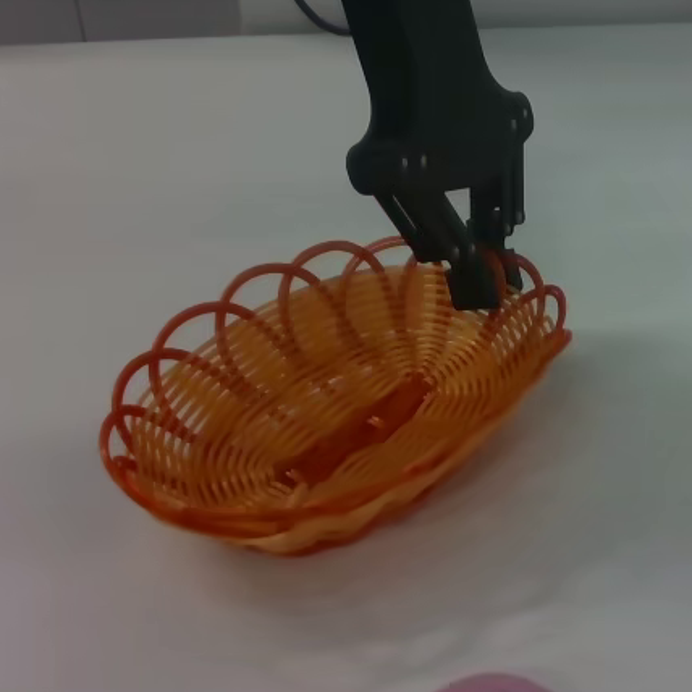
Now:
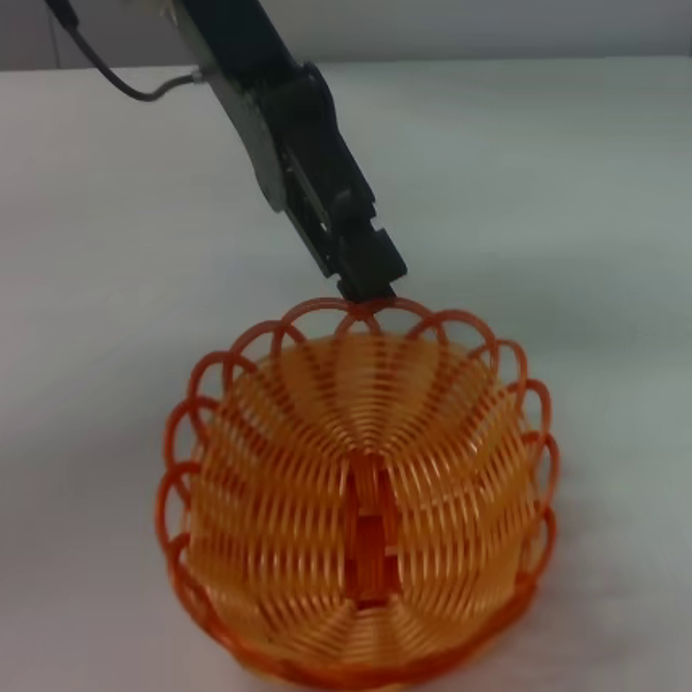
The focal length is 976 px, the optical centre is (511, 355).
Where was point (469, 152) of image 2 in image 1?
hidden
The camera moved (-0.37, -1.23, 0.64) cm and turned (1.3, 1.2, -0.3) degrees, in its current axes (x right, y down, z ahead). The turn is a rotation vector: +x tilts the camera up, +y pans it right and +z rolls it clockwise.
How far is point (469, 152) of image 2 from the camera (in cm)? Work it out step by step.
Match in image 1: hidden, so can't triangulate
Depth by eye ≈ 62.2 cm
